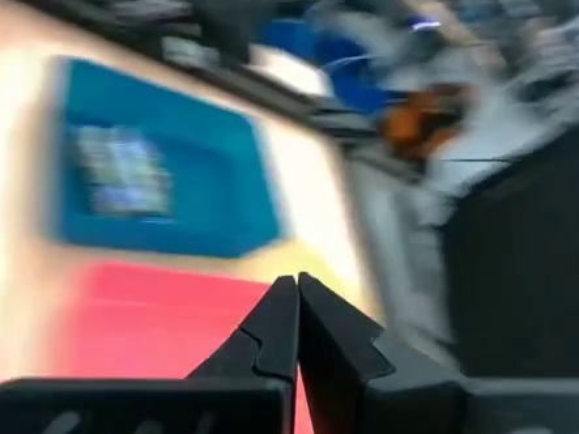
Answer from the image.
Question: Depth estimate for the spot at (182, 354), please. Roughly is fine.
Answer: 40 cm.

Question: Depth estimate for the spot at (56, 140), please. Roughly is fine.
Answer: 42 cm.

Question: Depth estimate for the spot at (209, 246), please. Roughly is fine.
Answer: 44 cm.

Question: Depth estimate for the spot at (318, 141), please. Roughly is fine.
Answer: 77 cm.

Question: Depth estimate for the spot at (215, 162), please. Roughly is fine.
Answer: 56 cm.

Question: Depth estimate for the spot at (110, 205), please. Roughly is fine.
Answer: 42 cm.

